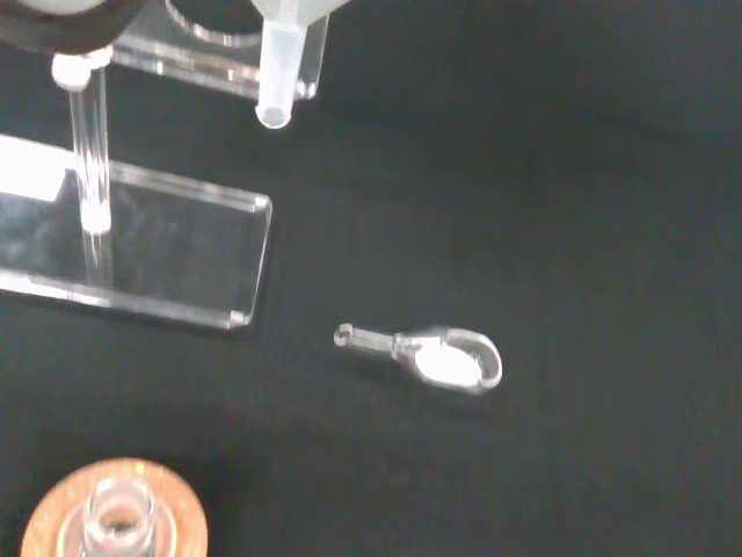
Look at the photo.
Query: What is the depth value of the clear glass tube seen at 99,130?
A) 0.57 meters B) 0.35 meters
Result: B
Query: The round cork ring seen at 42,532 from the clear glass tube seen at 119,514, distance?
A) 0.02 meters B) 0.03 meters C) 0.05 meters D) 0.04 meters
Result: C
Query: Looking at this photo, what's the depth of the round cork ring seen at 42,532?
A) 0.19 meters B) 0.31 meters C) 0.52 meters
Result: B
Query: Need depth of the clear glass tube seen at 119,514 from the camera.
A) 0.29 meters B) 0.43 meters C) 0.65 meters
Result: A
